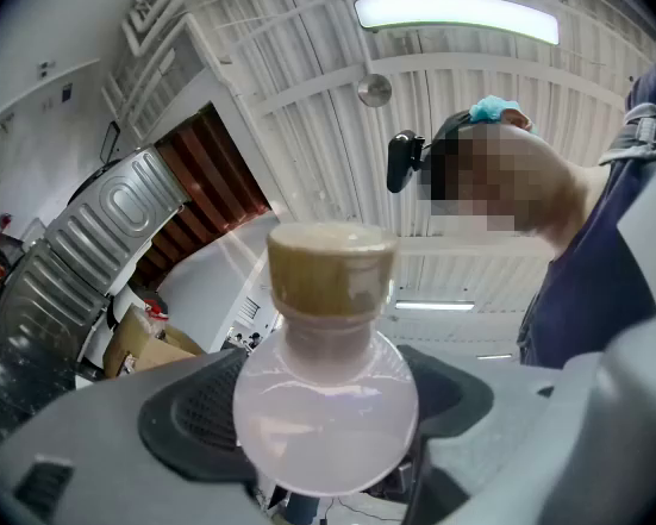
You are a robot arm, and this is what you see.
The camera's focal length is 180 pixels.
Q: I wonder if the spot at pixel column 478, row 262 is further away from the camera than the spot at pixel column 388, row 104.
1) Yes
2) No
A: 1
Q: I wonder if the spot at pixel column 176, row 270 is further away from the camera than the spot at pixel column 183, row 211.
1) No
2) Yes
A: 2
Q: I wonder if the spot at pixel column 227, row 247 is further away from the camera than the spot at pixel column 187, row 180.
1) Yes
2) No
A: 1
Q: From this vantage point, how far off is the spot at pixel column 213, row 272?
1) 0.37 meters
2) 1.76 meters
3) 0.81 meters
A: 2
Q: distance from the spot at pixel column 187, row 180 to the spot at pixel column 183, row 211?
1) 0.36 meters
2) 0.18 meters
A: 1
